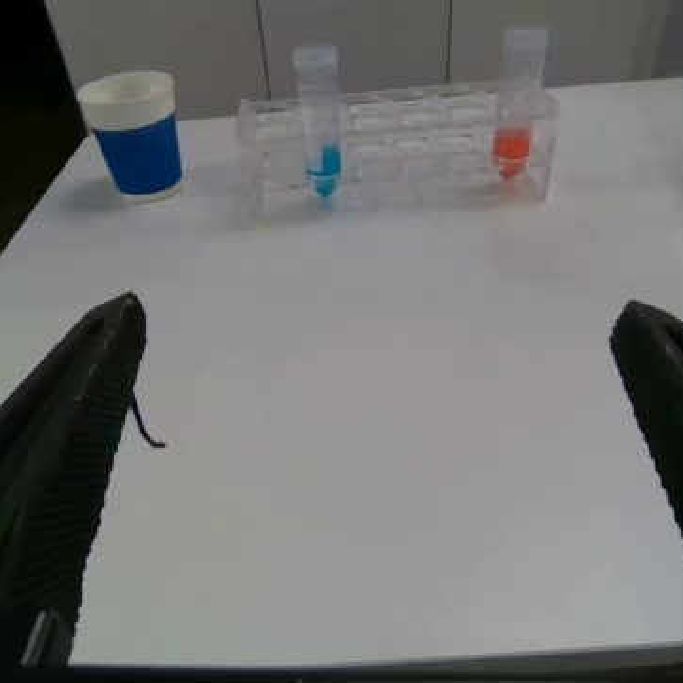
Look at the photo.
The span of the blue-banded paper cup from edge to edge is 6.5 cm.
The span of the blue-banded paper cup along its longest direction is 10.6 cm.
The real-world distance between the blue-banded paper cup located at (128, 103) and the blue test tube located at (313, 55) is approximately 15.1 cm.
